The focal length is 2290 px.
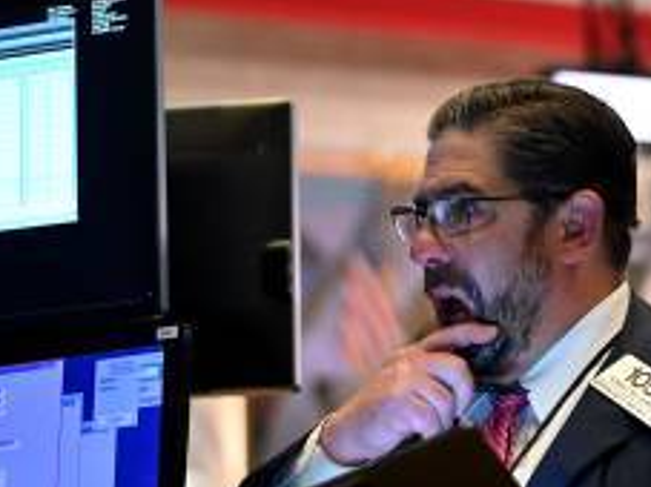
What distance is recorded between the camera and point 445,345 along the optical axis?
2430 millimetres

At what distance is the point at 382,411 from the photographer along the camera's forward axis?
7.60 feet

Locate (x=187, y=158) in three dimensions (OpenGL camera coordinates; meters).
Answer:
(-0.20, 0.12, -3.31)

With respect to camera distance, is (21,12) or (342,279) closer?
(21,12)

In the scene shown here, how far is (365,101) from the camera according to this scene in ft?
32.9

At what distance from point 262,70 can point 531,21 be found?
1.19 m

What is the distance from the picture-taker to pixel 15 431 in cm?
245

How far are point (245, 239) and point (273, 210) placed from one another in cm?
6

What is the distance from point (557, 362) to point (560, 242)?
134 mm

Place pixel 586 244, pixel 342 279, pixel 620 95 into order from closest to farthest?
pixel 586 244, pixel 620 95, pixel 342 279

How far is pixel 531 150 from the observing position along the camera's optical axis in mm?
2493

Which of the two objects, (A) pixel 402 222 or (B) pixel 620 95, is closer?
(A) pixel 402 222

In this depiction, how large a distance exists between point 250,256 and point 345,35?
6563mm

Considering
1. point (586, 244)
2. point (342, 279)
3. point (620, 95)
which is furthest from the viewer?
point (342, 279)

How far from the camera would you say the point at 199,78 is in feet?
31.6

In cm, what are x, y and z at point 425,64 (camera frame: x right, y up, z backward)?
(43, 77, -989)

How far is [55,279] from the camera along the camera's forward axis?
2.59 meters

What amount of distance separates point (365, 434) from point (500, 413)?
19 centimetres

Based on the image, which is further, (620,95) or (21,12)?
(620,95)

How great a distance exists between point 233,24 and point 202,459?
2350 mm

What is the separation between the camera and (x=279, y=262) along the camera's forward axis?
127 inches

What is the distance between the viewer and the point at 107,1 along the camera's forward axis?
2.61 m

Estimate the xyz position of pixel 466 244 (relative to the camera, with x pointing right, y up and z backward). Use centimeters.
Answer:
(15, 0, -249)
